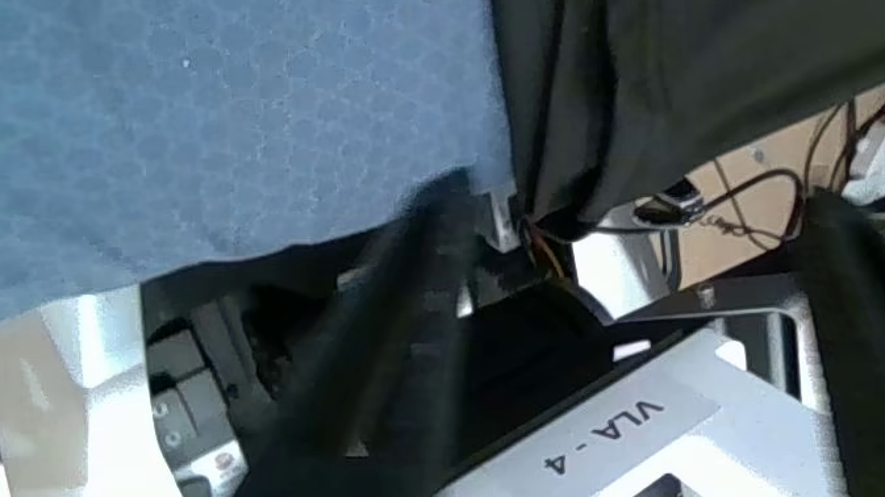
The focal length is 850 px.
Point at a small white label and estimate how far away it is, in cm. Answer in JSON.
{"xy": [627, 420], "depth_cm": 38.3}
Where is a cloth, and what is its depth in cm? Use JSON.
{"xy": [113, 55], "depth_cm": 15.8}
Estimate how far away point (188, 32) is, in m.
0.16
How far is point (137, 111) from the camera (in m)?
0.17
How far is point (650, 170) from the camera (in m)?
0.24
